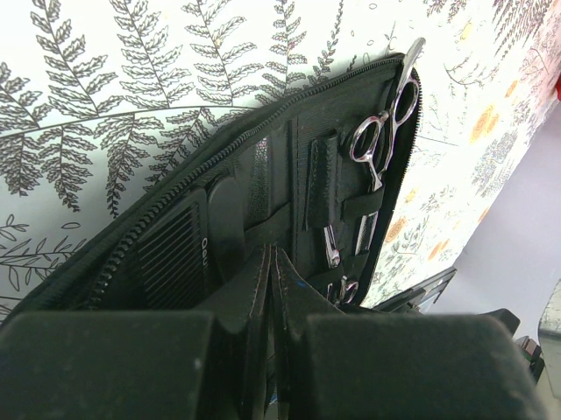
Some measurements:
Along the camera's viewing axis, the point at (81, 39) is 8 cm out.
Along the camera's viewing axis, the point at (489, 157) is 44 cm out.
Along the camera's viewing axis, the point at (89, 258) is 9 cm out.
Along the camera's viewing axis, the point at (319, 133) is 15 cm out.
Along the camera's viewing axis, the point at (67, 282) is 9 cm out.
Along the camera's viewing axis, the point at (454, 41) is 21 cm out.
